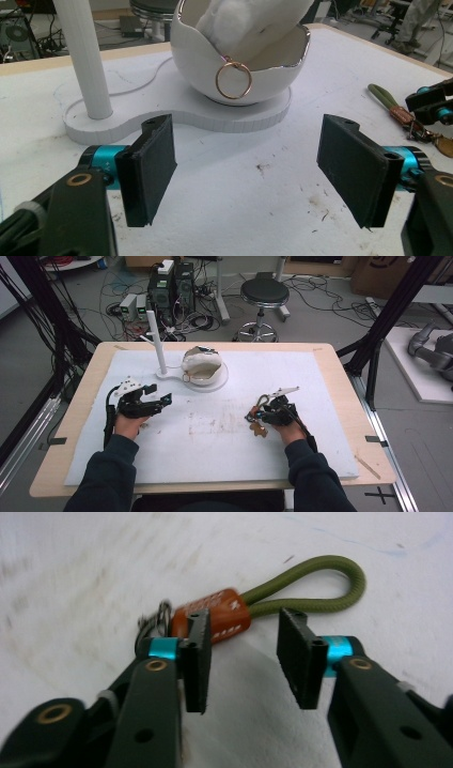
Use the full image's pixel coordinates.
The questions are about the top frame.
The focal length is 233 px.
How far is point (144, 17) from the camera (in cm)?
96.9
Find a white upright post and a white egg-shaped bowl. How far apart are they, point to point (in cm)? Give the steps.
White upright post: pixel (82, 58), depth ≈ 17.2 cm
White egg-shaped bowl: pixel (198, 58), depth ≈ 19.7 cm
Gap in the image plane ≈ 8.4 cm
Depth gap = 19.7 - 17.2 = 2.5 cm
Total distance = sqrt(gap in the image plane^2 + depth gap^2) = sqrt(8.4^2 + 2.5^2) = 8.8 cm
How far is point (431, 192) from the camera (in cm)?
6.2
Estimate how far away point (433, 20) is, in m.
2.551
